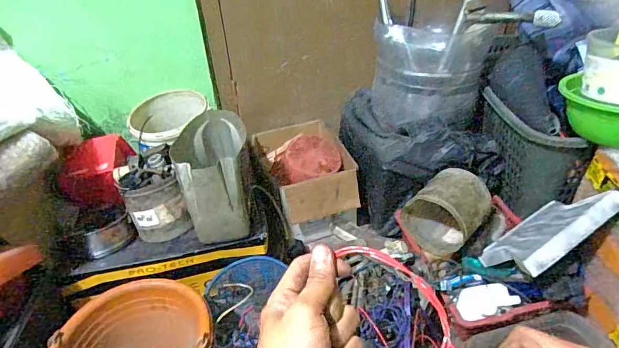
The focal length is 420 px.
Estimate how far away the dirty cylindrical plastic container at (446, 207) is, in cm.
91.7
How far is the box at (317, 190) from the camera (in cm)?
109.3
